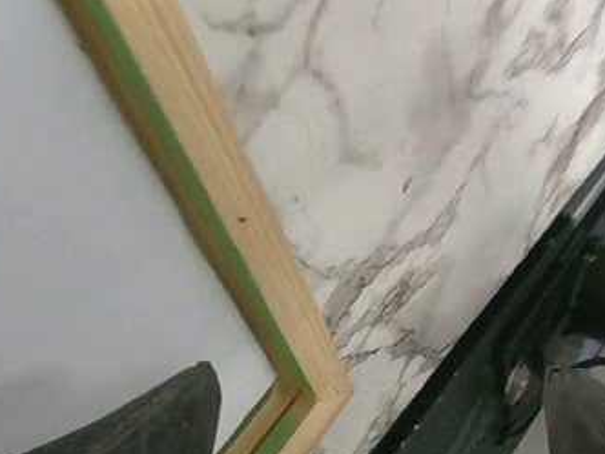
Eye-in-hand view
### Please report the distance between the lens and the spot at (563, 190). I need it in millimeters.
405

### Does the spot at (290, 423) fall at a range of less than 390 mm from the camera? Yes or no?
Yes

### Ranking the spot at (307, 77) and the spot at (141, 185) by distance from the camera, which comes out farther?
spot at (307, 77)

### need distance the spot at (256, 425) to the spot at (141, 185)
I need it in millimeters.
96

